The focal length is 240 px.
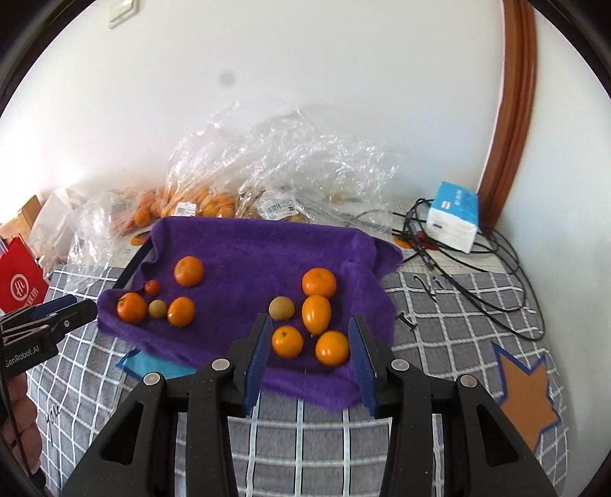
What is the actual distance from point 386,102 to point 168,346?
1.596ft

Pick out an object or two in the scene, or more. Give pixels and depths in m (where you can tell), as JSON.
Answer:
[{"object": "brownish fruit", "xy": [282, 308], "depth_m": 0.244}, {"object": "purple towel", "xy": [260, 252], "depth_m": 0.331}, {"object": "blue-white box", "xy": [455, 216], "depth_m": 0.315}, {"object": "red bag", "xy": [21, 279]}]

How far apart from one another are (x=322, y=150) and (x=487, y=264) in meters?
0.335

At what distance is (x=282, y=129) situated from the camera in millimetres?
363

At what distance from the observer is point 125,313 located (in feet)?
0.714

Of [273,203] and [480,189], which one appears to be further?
[480,189]

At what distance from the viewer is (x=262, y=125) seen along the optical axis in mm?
363

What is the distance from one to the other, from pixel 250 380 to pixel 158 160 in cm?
52.9

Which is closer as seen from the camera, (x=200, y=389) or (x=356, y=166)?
(x=200, y=389)

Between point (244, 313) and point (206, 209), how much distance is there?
0.212 metres

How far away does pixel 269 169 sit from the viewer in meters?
0.384

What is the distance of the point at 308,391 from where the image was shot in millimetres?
183

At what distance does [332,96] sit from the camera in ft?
1.114

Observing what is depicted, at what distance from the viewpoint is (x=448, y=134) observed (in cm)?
36.5

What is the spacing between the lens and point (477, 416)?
4.4 cm

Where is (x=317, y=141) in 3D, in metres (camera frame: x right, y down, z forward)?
(0.011, -0.189, 0.342)

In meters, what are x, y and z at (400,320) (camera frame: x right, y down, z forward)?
(0.103, 0.070, 0.252)

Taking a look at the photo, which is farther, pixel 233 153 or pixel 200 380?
pixel 233 153
